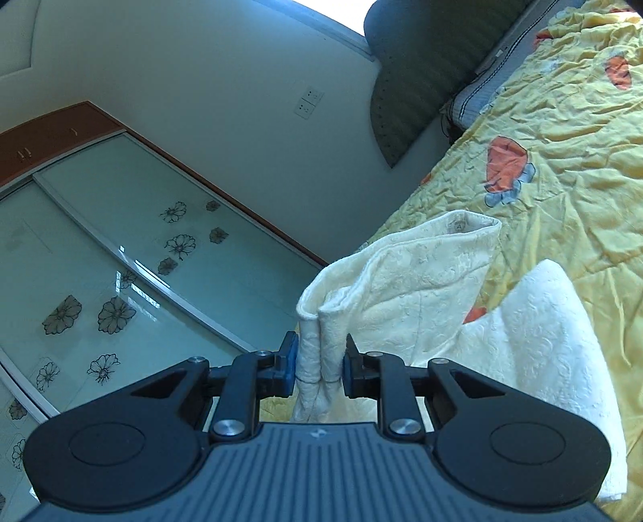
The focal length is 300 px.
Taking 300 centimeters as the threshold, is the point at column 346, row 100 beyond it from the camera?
no
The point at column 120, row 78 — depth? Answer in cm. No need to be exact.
142 centimeters
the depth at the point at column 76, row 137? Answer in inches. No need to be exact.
52 inches
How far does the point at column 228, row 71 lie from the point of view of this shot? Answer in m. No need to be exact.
1.33 meters
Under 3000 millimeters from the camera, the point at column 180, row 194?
yes
